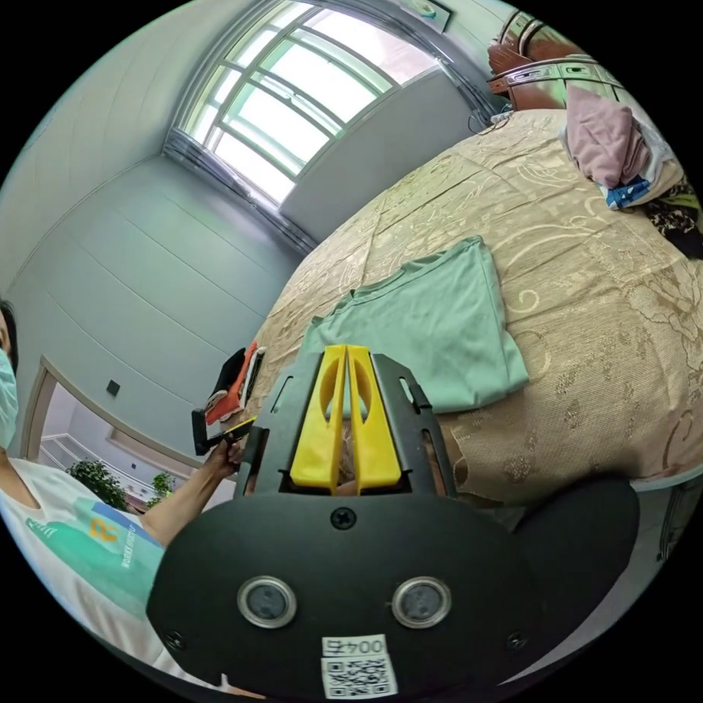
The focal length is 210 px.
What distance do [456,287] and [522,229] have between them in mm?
222

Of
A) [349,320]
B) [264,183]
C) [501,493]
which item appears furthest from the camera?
[264,183]

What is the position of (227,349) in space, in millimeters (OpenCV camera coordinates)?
(-1272, -23, 1977)

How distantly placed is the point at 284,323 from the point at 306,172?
78.55 inches

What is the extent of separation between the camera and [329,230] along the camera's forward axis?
2.499 metres

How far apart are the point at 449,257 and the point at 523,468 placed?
1.456ft

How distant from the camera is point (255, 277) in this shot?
2378 millimetres

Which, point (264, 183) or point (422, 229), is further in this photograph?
point (264, 183)

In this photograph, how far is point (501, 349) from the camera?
226mm

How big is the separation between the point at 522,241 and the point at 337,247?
1.206 m

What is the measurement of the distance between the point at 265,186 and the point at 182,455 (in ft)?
10.791

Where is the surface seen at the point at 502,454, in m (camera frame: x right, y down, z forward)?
(0.177, 0.119, 0.195)

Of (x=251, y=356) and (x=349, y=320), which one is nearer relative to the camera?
(x=349, y=320)

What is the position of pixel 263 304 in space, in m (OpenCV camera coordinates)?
(-1.046, -0.560, 2.384)

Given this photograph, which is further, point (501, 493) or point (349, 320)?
point (349, 320)

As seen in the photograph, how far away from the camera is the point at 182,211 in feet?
5.784

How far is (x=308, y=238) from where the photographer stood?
2656 millimetres

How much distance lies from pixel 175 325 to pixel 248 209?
1.847 m

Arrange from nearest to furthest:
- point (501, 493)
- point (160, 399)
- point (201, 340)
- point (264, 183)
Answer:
point (501, 493) → point (160, 399) → point (201, 340) → point (264, 183)

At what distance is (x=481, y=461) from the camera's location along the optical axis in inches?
8.31

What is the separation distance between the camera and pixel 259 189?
2310 mm

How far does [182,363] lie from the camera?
5.339 feet

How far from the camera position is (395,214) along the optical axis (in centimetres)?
91.7
